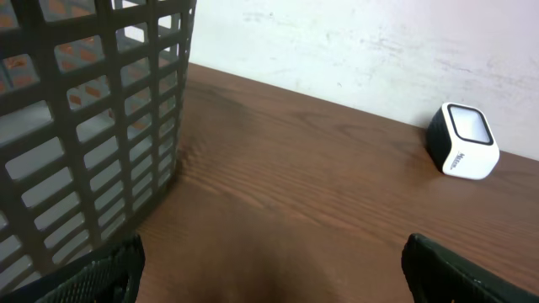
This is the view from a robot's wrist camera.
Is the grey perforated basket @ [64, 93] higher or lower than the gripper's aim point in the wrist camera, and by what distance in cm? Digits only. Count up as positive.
+3.9

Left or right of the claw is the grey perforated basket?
left

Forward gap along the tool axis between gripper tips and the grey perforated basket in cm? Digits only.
6.3

